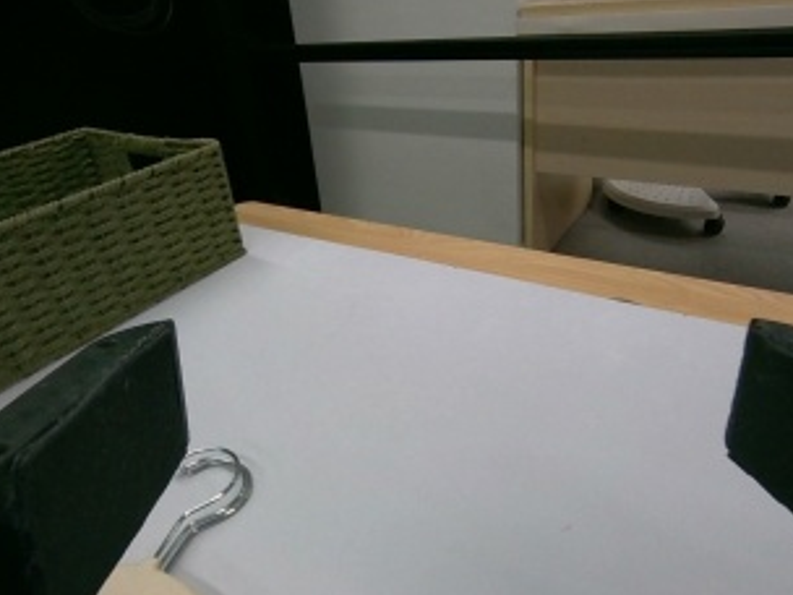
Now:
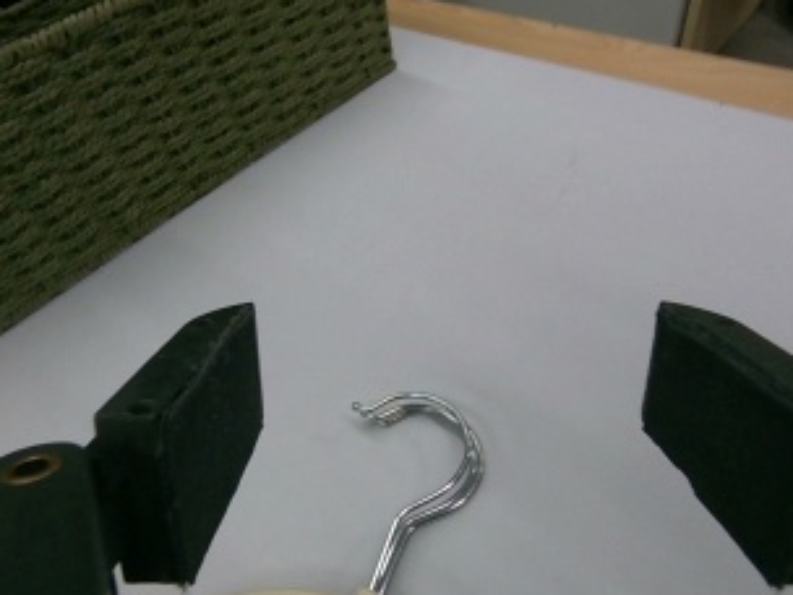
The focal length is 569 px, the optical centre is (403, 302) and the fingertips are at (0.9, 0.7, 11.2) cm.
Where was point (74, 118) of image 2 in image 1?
out of view
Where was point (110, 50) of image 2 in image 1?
[23, 243]
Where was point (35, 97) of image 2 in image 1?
out of view
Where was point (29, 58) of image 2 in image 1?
out of view
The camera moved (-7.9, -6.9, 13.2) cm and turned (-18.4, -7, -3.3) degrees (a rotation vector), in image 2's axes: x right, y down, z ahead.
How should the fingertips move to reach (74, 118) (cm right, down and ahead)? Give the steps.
Same point in image 1: out of view, so can't triangulate
Estimated depth ≈ 28.6 cm
Right of the camera ≈ -16.7 cm
Down from the camera ≈ -9.3 cm
From the fingertips = (right, down, depth) - fingertips = (-16.7, -9.3, 28.6) - (0.9, 0.7, 11.2) = (-17.6, -10.0, 17.4) cm
Is that point where the fingertips would close? no
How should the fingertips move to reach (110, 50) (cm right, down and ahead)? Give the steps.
Same point in image 1: (23, 243)
Lens distortion: small, but the shift is too small to rely on once the turn is undone
Estimated depth ≈ 28.5 cm
Right of the camera = (x - centre x) * depth / focal length = (110 - 403) * 28.5 / 569 = -14.7 cm
Down from the camera = (y - centre y) * depth / focal length = (50 - 302) * 28.5 / 569 = -12.6 cm
From the fingertips = (right, down, depth) - fingertips = (-14.7, -12.6, 28.5) - (0.9, 0.7, 11.2) = (-15.6, -13.3, 17.3) cm
Is that point where the fingertips would close? no
